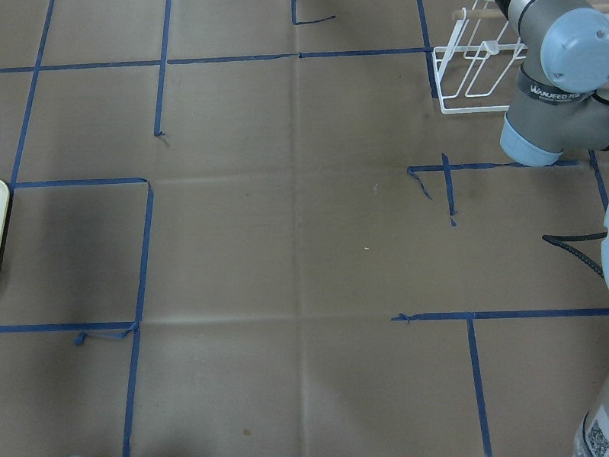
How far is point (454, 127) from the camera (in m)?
0.91
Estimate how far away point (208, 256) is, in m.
0.83
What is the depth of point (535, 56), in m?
0.59
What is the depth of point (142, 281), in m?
0.83
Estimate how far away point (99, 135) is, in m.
0.94
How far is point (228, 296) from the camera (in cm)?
80.6
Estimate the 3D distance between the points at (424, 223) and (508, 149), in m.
0.21
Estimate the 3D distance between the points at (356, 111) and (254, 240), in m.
0.29
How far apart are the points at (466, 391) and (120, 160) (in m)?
0.65
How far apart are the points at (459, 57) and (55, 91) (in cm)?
74.1
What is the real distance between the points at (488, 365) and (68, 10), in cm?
98.3
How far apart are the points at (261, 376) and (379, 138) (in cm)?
42.7
